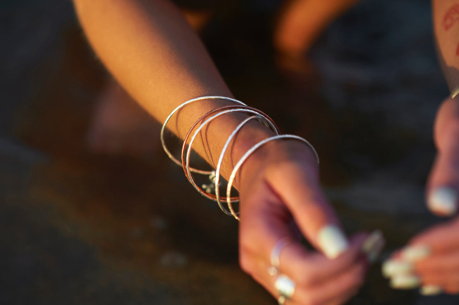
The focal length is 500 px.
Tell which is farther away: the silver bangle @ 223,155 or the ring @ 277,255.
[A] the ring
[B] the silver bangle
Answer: B
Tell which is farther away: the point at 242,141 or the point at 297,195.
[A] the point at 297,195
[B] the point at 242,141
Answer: B
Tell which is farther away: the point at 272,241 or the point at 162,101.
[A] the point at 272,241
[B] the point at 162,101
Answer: B
